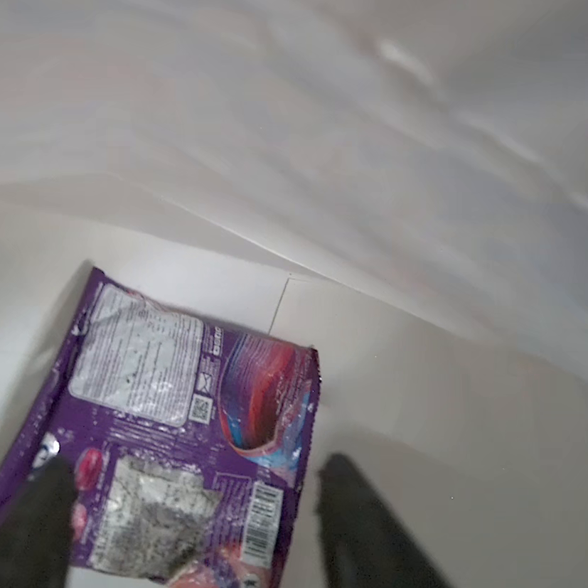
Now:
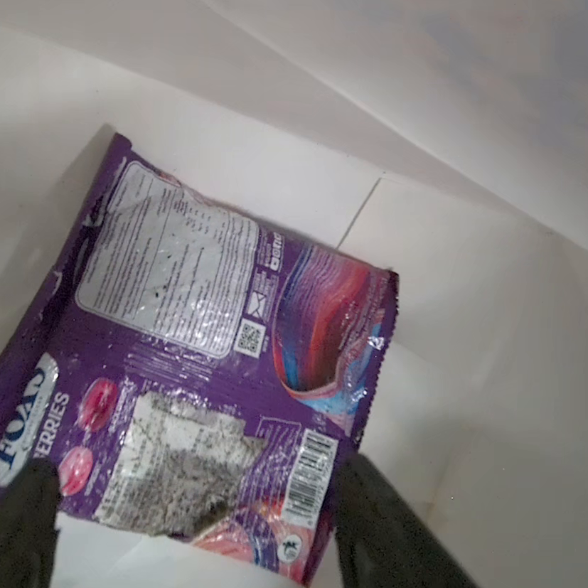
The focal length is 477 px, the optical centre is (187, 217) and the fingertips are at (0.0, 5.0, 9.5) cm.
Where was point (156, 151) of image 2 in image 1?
[123, 275]
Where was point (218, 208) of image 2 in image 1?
[171, 312]
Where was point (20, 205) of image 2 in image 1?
[25, 324]
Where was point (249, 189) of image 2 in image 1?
[193, 294]
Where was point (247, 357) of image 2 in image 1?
[200, 424]
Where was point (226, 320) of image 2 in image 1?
[181, 396]
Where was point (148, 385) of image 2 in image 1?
[125, 451]
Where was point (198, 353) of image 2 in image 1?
[162, 423]
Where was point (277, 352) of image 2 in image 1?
[223, 418]
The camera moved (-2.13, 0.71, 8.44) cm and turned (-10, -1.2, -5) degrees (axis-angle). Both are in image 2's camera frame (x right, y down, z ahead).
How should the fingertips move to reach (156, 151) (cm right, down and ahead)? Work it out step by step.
Same point in image 1: (123, 275)
Lens distortion: small, but non-square pixels can throw off triangulation
Estimated depth ≈ 23.4 cm
Right of the camera ≈ -1.5 cm
Down from the camera ≈ -3.0 cm
From the fingertips = (right, down, depth) - fingertips = (-1.5, -3.0, 23.4) - (0.0, 5.0, 9.5) = (-1.5, -8.0, 13.9) cm
Would the fingertips close on that exact spot? no
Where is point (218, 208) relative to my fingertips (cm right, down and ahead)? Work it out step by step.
Same point in image 1: (171, 312)
Lens distortion: small
With the camera's turn undone = (171, 312) rotated by (10, 1.2, 5) degrees = (177, 226)
Parallax in x = 177 - 218 = -41 px
Pixels from centre = 177 - 187 = -10 px
Depth = (focal length · move right - pixels from centre · move ahead) / parallax = (477 · (-2.13) - (-10) · 8.44) / (-41) = (-1016.01 - (-84.4)) / (-41) = -931.61 / (-41) = 22.7 cm
Right of the camera = (x - centre x) · depth / focal length = (218 - 187) · 22.7 / 477 = 1.5 cm
Down from the camera = (y - centre y) · depth / focal length = (208 - 217) · 22.7 / 477 = -0.4 cm
From the fingertips = (right, down, depth) - fingertips = (1.5, -0.4, 22.7) - (0.0, 5.0, 9.5) = (1.5, -5.4, 13.2) cm
Would the fingertips close on that exact spot? no
